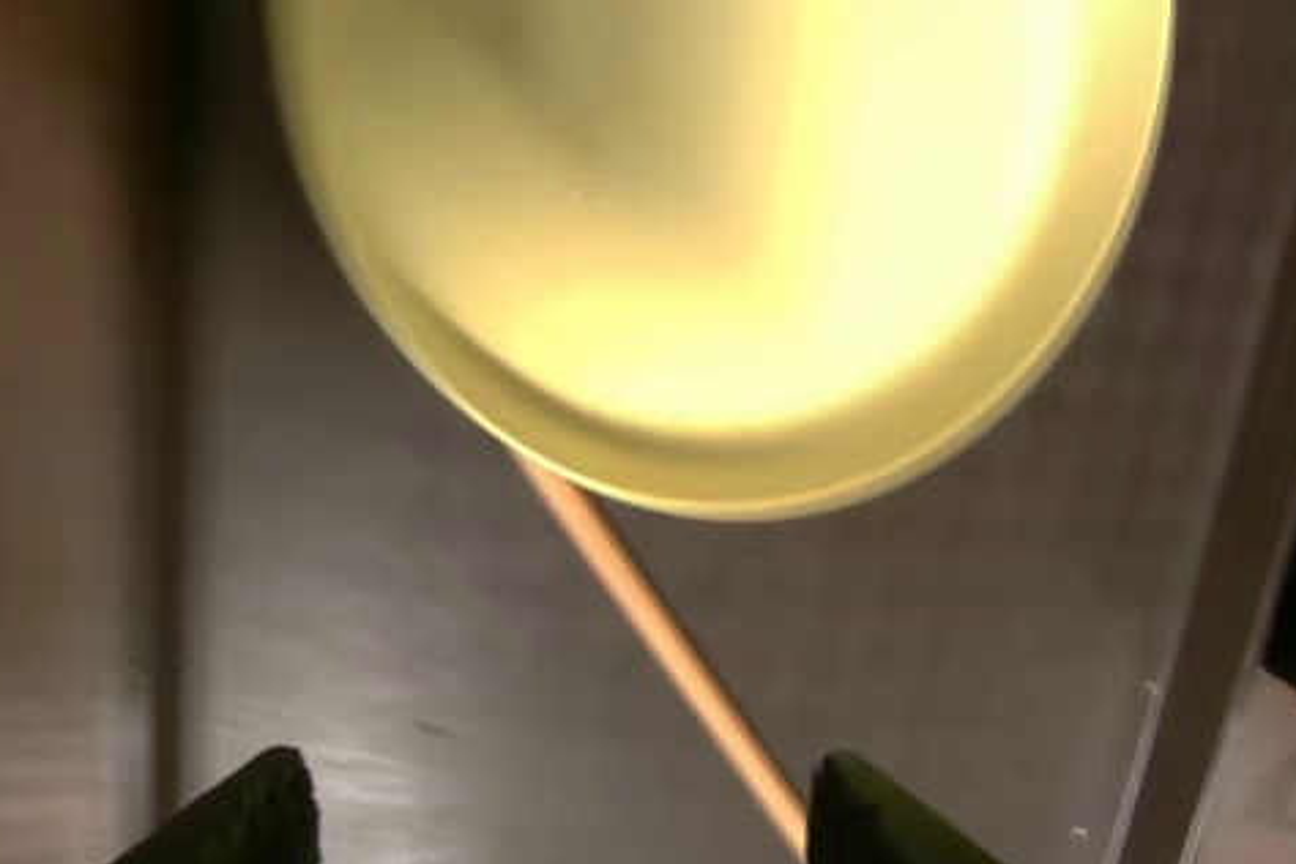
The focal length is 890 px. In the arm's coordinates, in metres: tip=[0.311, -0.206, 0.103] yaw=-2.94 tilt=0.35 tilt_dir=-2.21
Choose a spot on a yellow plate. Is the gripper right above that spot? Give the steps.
Yellow plate: pixel (723, 222)
Where the gripper would land: (417, 531)
Offset right in the picture ≈ 0.067 m
Offset up in the picture ≈ 0.069 m
Picture right, in the arm's axes = (cos(yaw), sin(yaw)) = (cos(-2.94), sin(-2.94)) = (-0.980, -0.200)
Picture up, in the arm's axes = (-sin(yaw), cos(yaw)) = (0.200, -0.980)
Move = offset right · picture right + offset up · picture up = 0.067 · (-0.980, -0.200) + 0.069 · (0.200, -0.980) = (-0.052, -0.081) m
Target = tip + move = (0.311, -0.206) + (-0.052, -0.081) = (0.259, -0.287) m
Length of the move = √((-0.052)² + (-0.081)²) = 0.096 m
Lined up (within 0.02 m)? 0.096 ≥ 0.02, so no
